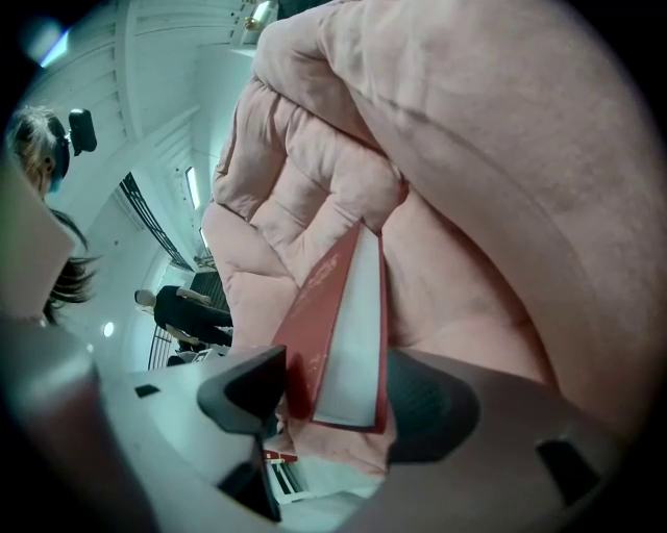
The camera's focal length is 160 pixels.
Work out how far the spot at pixel column 413, row 258 is from the camera's viewpoint.
Options: 22.6 centimetres | 10.4 centimetres | 15.3 centimetres
Answer: 15.3 centimetres
Compute the depth of the spot at pixel column 283, row 181 in camera coordinates.
Options: 50.8 centimetres | 83.7 centimetres | 30.8 centimetres | 18.7 centimetres
Answer: 30.8 centimetres
The spot at pixel column 413, row 258 is how far from the spot at pixel column 283, row 181?
Options: 44.3 centimetres | 64.2 centimetres | 30.6 centimetres | 93.1 centimetres
Answer: 30.6 centimetres
Which lies at the greater depth: the spot at pixel column 200, row 279 or the spot at pixel column 343, row 194?
Options: the spot at pixel column 343, row 194 | the spot at pixel column 200, row 279
Answer: the spot at pixel column 200, row 279
Which one's nearer, the spot at pixel column 396, row 302 or the spot at pixel column 311, row 177?
Options: the spot at pixel column 311, row 177 | the spot at pixel column 396, row 302
Answer: the spot at pixel column 396, row 302
Give me the depth of the spot at pixel column 198, row 189.
Options: 120.2 centimetres | 256.6 centimetres
Answer: 256.6 centimetres
